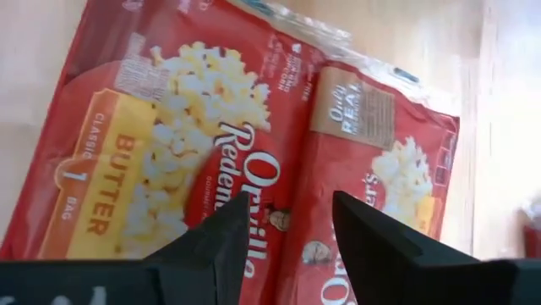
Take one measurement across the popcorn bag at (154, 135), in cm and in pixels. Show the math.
Actual size ~ 9.4 cm
Edge pixels: (50, 106), (295, 176)
Apparent size = sqrt((295 - 50)**2 + (176 - 106)**2) = 255 px
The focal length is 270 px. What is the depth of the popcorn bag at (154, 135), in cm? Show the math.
Distance = focal length * actual size / apparent size = 270 * 9.4 / 255 = 10.0 cm
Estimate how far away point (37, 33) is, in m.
0.094
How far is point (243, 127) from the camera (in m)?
0.113
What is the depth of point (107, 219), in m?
0.095
